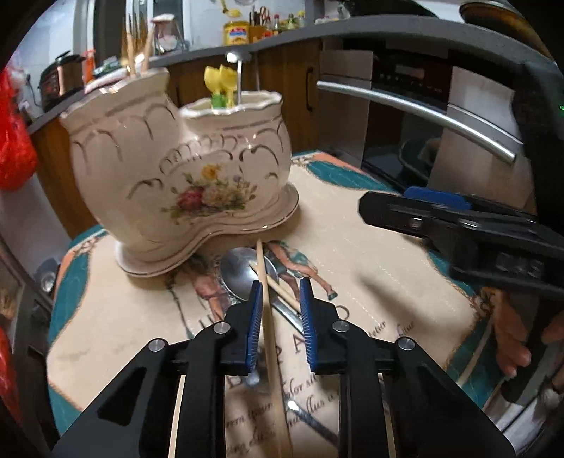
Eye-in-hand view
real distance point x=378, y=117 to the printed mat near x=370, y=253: 39 cm
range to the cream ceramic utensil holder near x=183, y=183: 13 cm
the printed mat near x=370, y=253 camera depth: 18 cm
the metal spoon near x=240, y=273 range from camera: 16 cm
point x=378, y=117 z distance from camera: 41 cm
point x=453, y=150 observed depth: 28 cm
